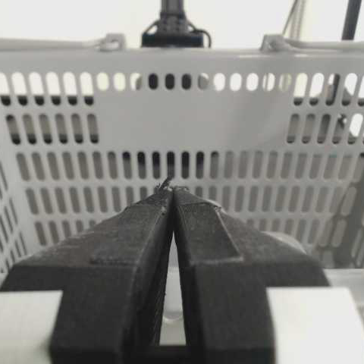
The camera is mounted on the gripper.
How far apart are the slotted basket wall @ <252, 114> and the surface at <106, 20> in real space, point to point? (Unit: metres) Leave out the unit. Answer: 0.753
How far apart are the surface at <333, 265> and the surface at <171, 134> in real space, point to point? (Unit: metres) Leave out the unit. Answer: 0.249
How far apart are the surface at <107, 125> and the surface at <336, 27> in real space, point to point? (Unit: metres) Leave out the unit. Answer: 0.872
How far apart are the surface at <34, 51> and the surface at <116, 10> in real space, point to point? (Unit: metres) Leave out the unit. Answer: 0.751
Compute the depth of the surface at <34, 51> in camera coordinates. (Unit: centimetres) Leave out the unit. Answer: 39.3
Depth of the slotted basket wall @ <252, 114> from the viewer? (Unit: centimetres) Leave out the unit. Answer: 45.4
